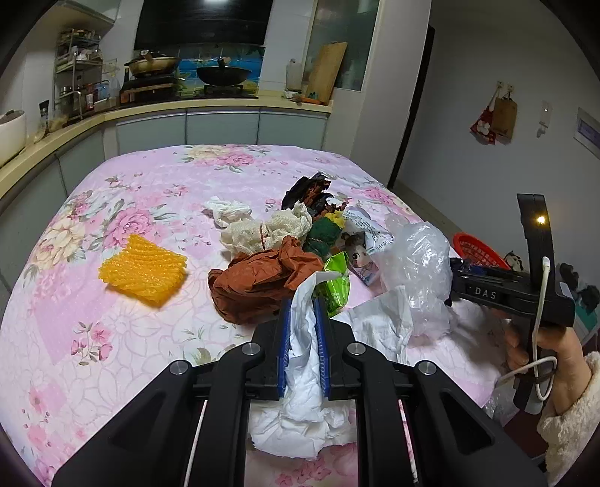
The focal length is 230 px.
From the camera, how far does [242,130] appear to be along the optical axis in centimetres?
100.4

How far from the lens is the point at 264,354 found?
7.5 centimetres

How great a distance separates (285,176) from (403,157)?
2.399 meters

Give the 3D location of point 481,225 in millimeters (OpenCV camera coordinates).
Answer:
(1618, -210, 1579)

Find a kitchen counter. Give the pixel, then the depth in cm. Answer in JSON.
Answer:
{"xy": [210, 102], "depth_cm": 85.5}

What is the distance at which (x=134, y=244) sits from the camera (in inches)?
7.39

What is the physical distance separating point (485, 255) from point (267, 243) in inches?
19.49

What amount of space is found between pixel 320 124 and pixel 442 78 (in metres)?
1.658

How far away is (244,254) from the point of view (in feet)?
0.655

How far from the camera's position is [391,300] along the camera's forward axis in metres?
0.126

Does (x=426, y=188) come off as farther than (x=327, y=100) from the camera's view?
Yes

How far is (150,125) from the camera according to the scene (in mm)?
793

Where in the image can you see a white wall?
(488, 67)

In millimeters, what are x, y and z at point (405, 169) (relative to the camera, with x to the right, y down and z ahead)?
(1193, -900, 2302)

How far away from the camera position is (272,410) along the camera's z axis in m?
0.075

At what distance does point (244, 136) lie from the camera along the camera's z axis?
3.379ft

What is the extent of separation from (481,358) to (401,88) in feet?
3.852

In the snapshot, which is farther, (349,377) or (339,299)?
(339,299)

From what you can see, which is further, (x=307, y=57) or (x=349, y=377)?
(x=307, y=57)
